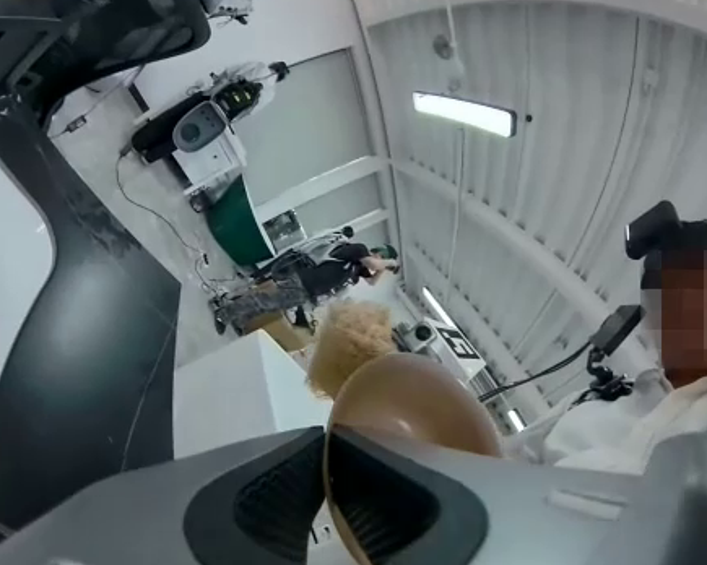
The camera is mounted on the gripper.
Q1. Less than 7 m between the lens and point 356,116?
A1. Yes.

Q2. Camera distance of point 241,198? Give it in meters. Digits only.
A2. 2.60

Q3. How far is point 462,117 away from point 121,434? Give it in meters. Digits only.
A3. 2.50

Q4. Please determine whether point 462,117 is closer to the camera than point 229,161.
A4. Yes.

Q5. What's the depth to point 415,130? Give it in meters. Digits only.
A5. 3.05

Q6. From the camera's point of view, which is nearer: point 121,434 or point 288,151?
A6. point 121,434

